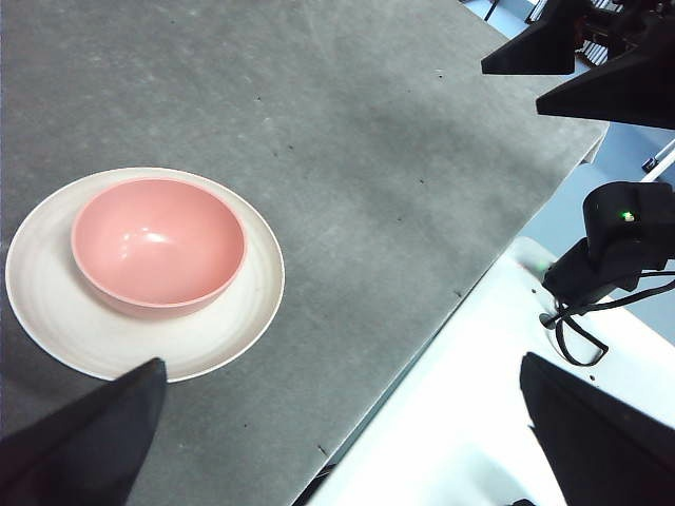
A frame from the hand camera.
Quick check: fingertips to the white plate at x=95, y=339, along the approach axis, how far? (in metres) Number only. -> 0.200
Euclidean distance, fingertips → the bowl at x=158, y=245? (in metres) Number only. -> 0.332
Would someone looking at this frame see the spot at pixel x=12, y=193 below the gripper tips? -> no
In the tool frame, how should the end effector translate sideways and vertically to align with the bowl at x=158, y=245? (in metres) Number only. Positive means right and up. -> (-0.161, -0.066)
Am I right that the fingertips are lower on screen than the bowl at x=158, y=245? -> yes
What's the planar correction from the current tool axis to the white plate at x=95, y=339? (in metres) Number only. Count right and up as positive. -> (-0.182, -0.110)
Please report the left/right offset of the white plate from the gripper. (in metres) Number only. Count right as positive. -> -0.182
